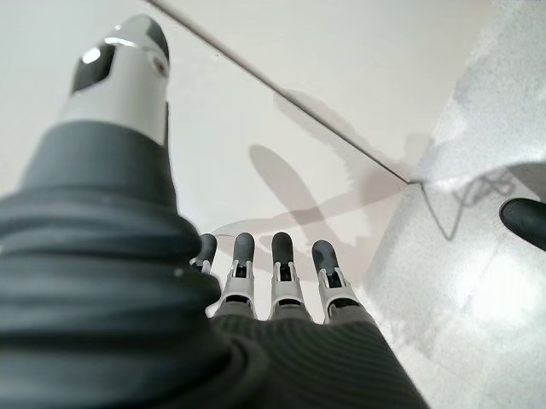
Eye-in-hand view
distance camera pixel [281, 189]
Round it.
23 cm
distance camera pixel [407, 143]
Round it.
39 cm
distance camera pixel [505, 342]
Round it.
45 cm
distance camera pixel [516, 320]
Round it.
45 cm
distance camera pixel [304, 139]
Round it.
22 cm
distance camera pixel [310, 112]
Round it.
21 cm
